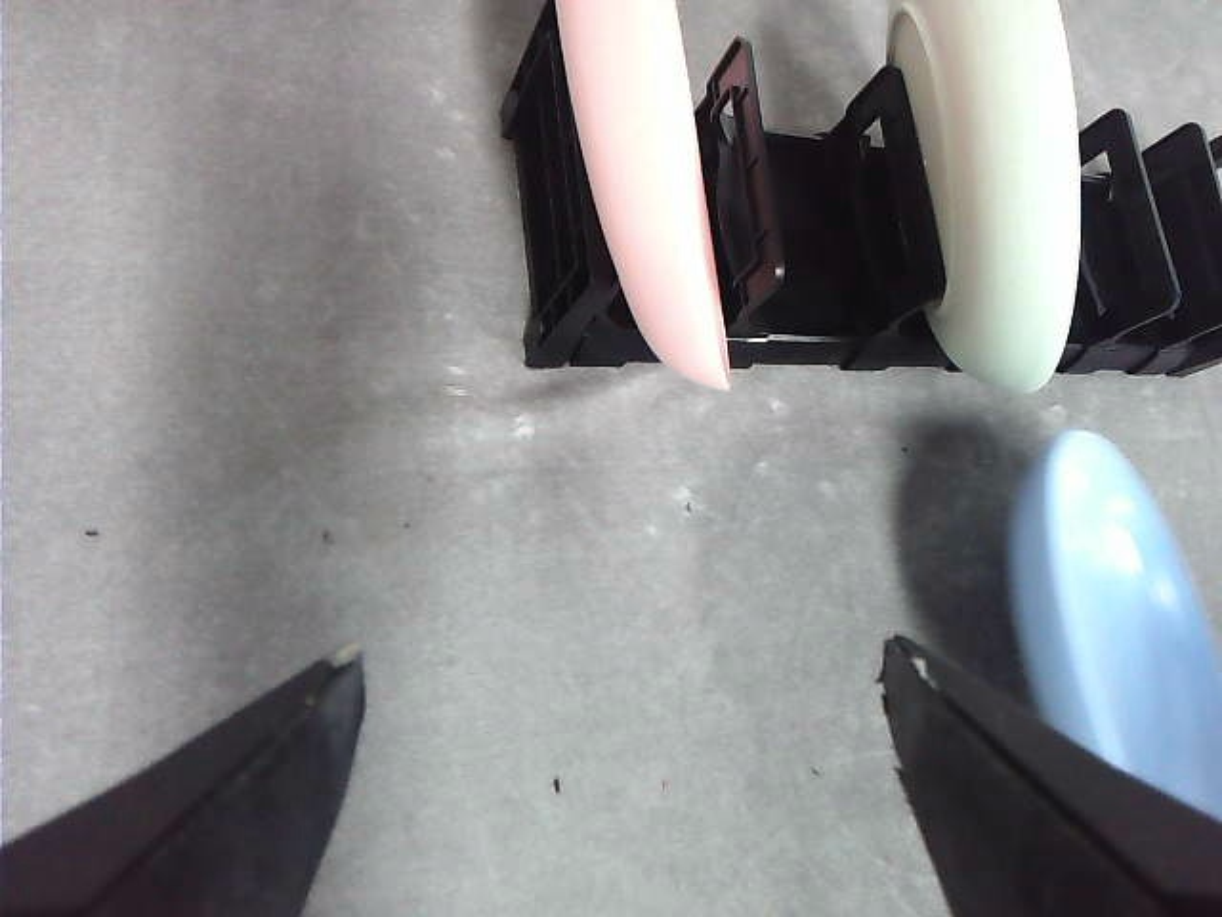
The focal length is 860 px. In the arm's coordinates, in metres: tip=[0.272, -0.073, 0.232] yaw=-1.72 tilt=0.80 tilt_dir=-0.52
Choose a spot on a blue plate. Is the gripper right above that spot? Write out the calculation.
Blue plate: pixel (1114, 629)
Where the gripper would land: (423, 747)
Error right in the picture ≈ 0.281 m
Error up in the picture ≈ 0.049 m
Picture right, in the arm's axes = (cos(yaw), sin(yaw)) = (cos(-1.72), sin(-1.72)) = (-0.149, -0.989)
Picture up, in the arm's axes = (-sin(yaw), cos(yaw)) = (0.989, -0.149)
Move = error right × picture right + error up × picture up = 0.281 × (-0.149, -0.989) + 0.049 × (0.989, -0.149) = (0.007, -0.285) m
Target = tip + move = (0.272, -0.073) + (0.007, -0.285) = (0.279, -0.358) m
Distance to move = √(0.007² + (-0.285)²) = 0.285 m
Lined up (within 0.02 m)? 0.285 ≥ 0.02, so no
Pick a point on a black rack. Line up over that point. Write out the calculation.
Black rack: pixel (825, 230)
Where the gripper would land: (423, 747)
Error right in the picture ≈ 0.168 m
Error up in the picture ≈ 0.238 m
Picture right, in the arm's axes = (cos(yaw), sin(yaw)) = (cos(-1.72), sin(-1.72)) = (-0.149, -0.989)
Picture up, in the arm's axes = (-sin(yaw), cos(yaw)) = (0.989, -0.149)
Move = error right × picture right + error up × picture up = 0.168 × (-0.149, -0.989) + 0.238 × (0.989, -0.149) = (0.210, -0.202) m
Target = tip + move = (0.272, -0.073) + (0.210, -0.202) = (0.482, -0.275) m
Distance to move = √(0.210² + (-0.202)²) = 0.291 m
Lined up before moving (within 0.02 m)? 0.291 ≥ 0.02, so no
